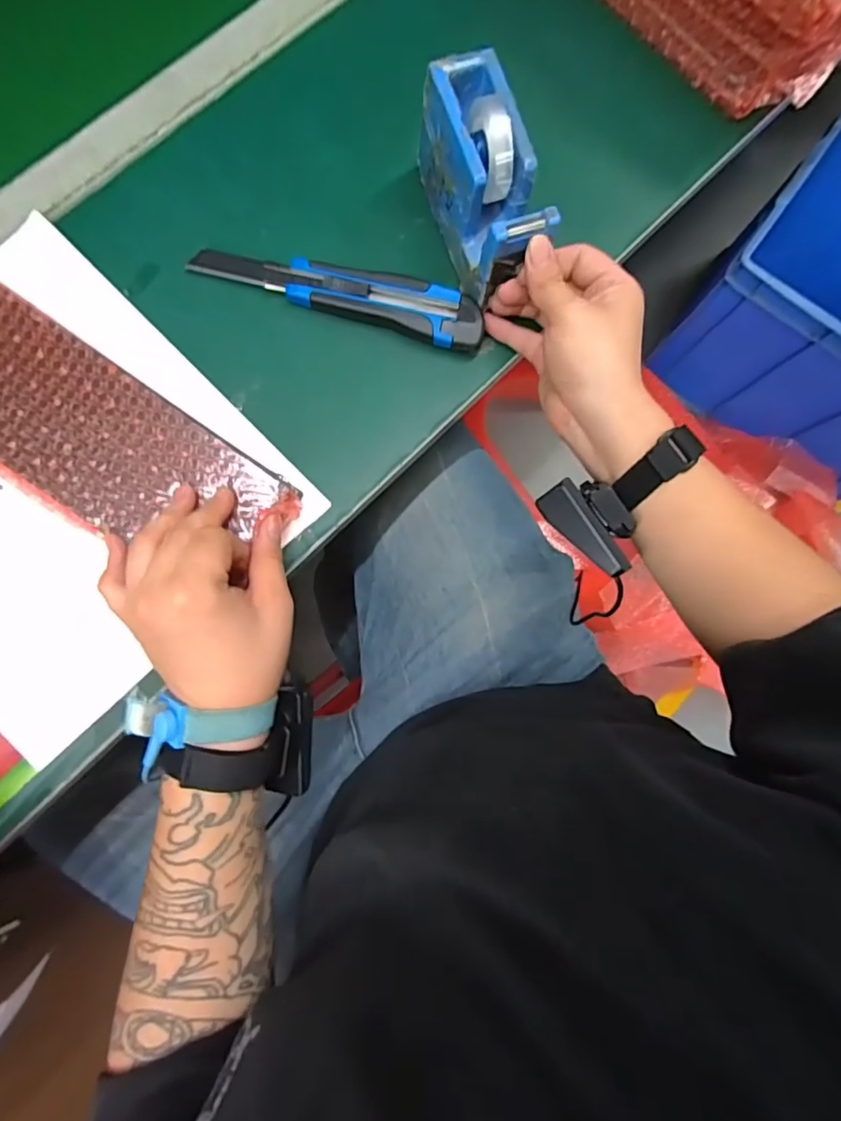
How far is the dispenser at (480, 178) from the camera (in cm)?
36.4
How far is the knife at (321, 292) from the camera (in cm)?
38.4
